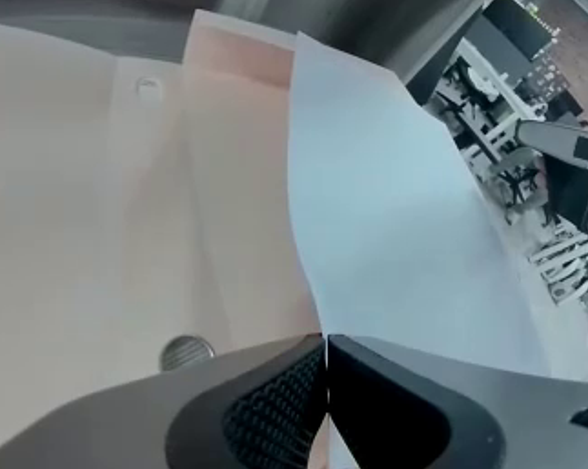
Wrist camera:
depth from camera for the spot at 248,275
16.6 centimeters
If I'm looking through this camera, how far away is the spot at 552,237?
242.8 centimeters
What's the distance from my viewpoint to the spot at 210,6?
26.6 centimeters
